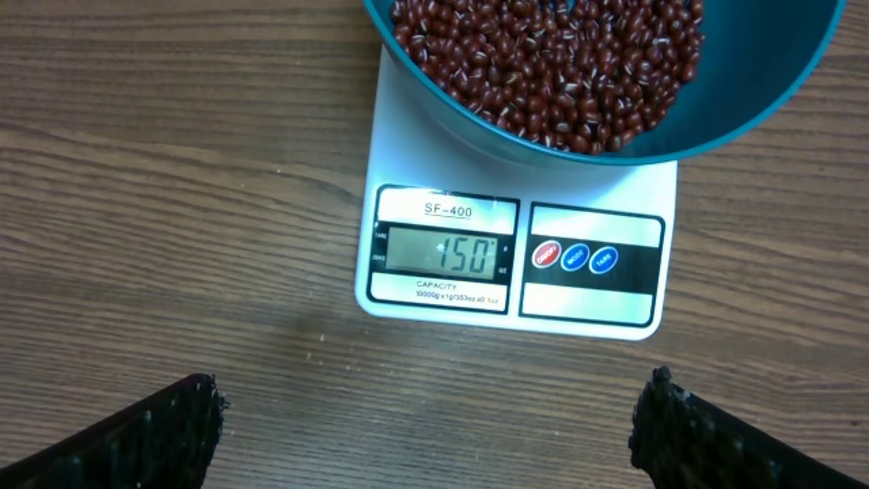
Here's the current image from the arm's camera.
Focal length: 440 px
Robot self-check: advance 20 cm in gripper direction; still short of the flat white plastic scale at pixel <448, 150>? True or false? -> false
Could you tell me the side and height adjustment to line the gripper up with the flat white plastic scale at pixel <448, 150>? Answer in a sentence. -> Slide 0.6 cm to the right and 2.1 cm up.
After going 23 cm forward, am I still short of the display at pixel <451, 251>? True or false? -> false
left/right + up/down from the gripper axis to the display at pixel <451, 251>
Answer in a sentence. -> To line the gripper up with the display at pixel <451, 251> in its own frame, it should move 0.8 cm to the right and 2.3 cm down.
